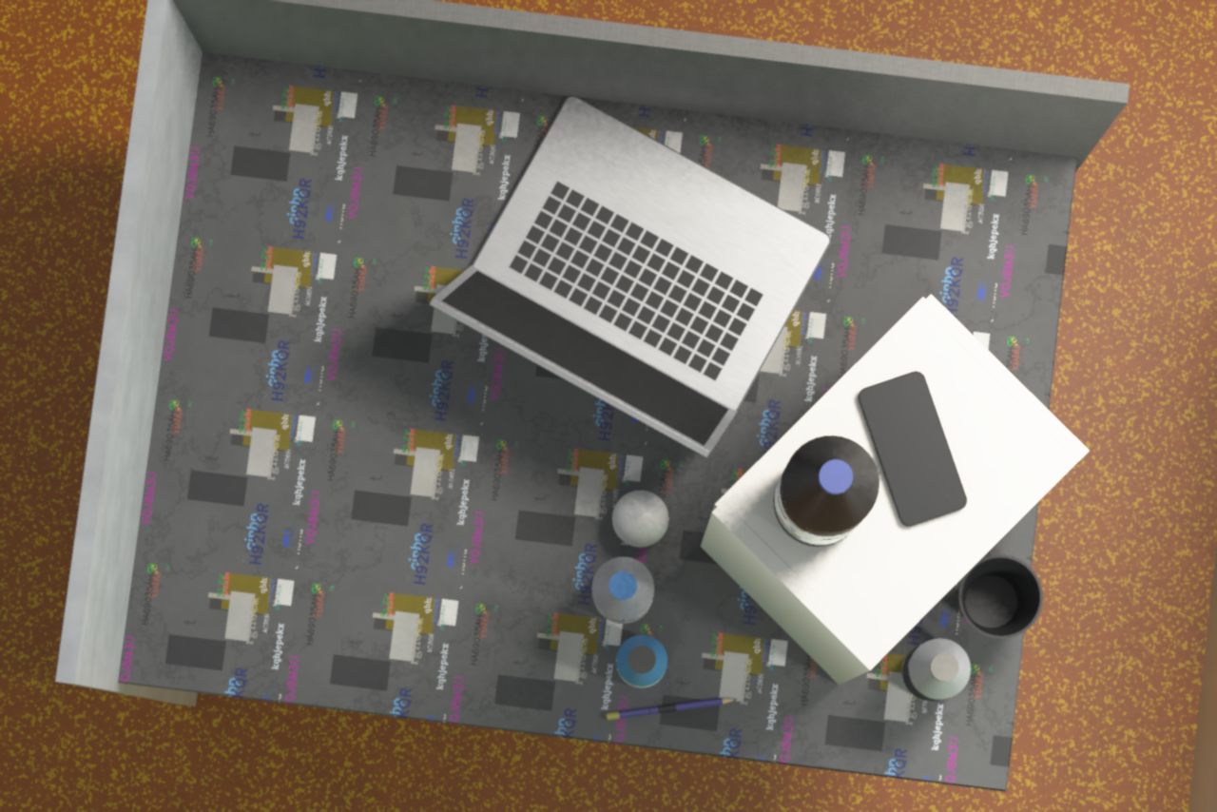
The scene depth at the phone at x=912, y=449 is 3.76 metres.
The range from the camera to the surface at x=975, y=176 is 4.35 metres.
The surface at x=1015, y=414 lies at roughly 3.78 metres from the camera.
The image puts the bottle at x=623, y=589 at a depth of 4.13 metres.
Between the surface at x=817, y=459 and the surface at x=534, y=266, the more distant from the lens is the surface at x=534, y=266.
